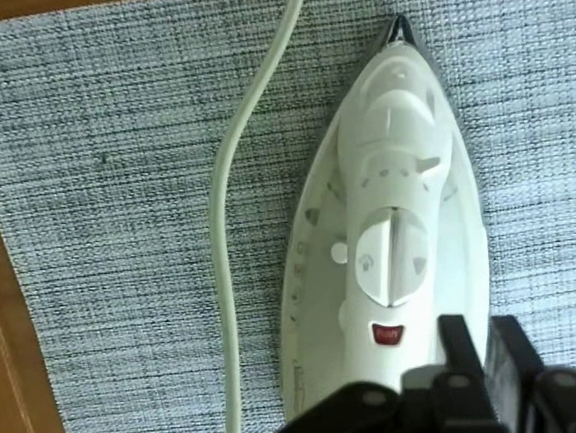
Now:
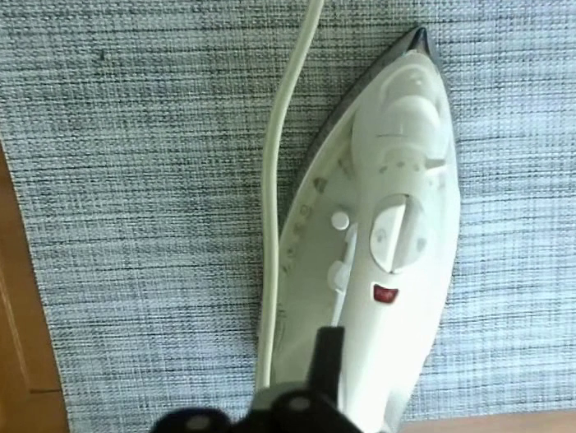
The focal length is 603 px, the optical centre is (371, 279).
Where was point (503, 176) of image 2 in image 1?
[550, 245]
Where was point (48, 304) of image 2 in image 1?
[67, 419]
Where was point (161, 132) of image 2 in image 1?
[170, 231]
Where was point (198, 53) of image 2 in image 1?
[202, 146]
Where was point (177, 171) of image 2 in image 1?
[189, 271]
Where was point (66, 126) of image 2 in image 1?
[73, 234]
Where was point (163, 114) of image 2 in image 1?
[170, 213]
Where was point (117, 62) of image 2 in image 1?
[119, 164]
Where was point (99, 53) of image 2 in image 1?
[100, 157]
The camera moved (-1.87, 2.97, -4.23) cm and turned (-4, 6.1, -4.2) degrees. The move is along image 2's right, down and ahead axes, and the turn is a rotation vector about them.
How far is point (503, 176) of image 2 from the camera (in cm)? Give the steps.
Match in image 1: (550, 245)
Lens distortion: small
Corrected for the turn = (550, 245) rotated by (4, -6.1, 4.2) degrees = (486, 215)
Disparity in y = 215 - 176 = 39 px
Pixels from centre = 215 - 279 = -64 px
Depth = (focal length × move down - pixels from centre × move ahead) / disparity = (603 × 2.97 - (-64) × (-4.23)) / 39 = (1790.91 - 270.72) / 39 = 1520.19 / 39 = 39.0 cm
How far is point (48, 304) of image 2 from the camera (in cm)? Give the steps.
Match in image 1: (67, 419)
Lens distortion: small
Corrected for the turn = (67, 419) rotated by (4, -6.1, 4.2) degrees = (-22, 357)
Disparity in x = -22 - 48 = -70 px
Pixels from centre = -22 - 371 = -393 px
Depth = (focal length × move right - pixels from centre × move ahead) / disparity = (603 × (-1.87) - (-393) × (-4.23)) / (-70) = (-1127.61 - 1662.39) / (-70) = -2790 / (-70) = 39.9 cm
